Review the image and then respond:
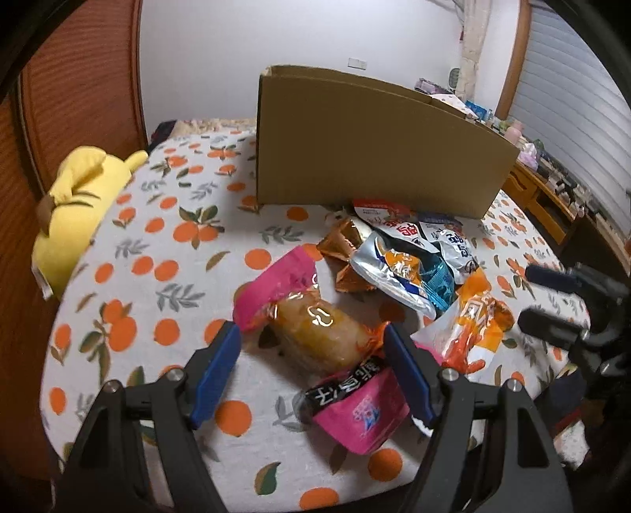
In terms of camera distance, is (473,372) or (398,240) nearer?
(473,372)

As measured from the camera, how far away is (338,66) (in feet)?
5.101

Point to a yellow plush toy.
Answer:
(75, 205)

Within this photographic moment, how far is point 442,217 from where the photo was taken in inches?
9.41

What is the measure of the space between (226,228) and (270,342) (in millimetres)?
111

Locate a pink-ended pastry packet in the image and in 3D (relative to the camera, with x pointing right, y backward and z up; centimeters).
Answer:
[315, 331], at (0.1, -11.5, -3.4)

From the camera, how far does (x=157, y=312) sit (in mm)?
138

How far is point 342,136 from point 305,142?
0.102 ft

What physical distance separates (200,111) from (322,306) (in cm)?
218.8

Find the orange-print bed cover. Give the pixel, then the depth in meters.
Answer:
[157, 276], 0.157 meters

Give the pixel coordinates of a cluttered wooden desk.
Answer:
(552, 197)

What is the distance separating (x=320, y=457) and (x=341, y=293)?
0.367 ft

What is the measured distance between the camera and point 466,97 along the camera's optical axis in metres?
1.424

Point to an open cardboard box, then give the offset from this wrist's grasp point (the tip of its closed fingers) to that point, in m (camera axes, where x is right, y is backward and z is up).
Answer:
(375, 150), offset (0.055, -0.064, 0.134)

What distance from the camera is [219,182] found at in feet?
0.820

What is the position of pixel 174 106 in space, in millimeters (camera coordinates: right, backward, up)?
(-1171, -1489, 1315)

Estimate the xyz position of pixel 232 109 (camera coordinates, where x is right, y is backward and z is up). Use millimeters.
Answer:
(-681, -1678, 1292)

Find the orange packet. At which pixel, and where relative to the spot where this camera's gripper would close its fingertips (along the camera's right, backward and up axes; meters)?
(473, 327), offset (0.118, -0.014, -0.013)

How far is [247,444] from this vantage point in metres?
0.097

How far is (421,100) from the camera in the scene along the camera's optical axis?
348mm

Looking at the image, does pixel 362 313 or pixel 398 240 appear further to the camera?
pixel 398 240

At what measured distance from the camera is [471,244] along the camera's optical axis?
24.2 centimetres

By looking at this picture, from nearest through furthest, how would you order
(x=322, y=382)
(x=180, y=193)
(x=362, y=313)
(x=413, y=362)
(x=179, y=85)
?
(x=413, y=362) < (x=322, y=382) < (x=362, y=313) < (x=180, y=193) < (x=179, y=85)
